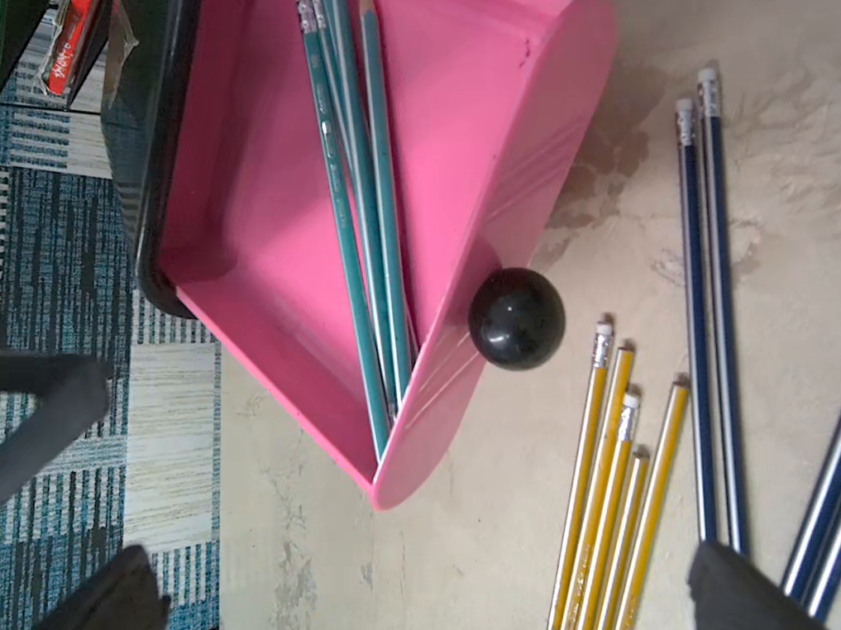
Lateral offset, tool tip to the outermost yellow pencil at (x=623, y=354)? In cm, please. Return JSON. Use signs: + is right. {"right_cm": 9.0}
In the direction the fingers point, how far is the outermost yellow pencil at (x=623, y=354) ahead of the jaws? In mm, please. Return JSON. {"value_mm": 151}
